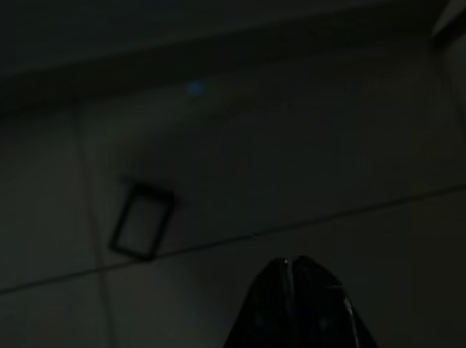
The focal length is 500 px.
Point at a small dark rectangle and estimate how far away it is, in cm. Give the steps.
Location: (150, 198)
Edges: (129, 256), (157, 187)
Span in the image = sqrt((157 - 129)^2 + (256 - 187)^2) = 74 px
Actual span: about 11.0 cm
Depth = focal length * actual span / span in the image = 500 * 11.0 / 74 = 74.3 cm
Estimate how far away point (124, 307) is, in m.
0.680
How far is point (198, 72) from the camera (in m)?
0.797
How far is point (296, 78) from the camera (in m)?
0.816
